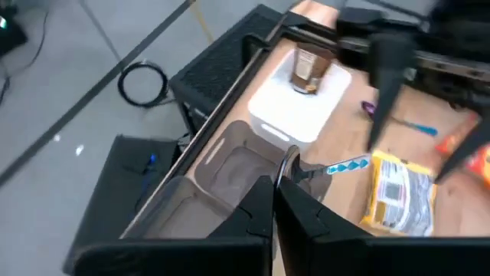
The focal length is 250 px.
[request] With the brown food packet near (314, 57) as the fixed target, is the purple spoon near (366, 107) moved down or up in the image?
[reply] up
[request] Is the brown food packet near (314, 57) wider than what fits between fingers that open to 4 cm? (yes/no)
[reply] yes
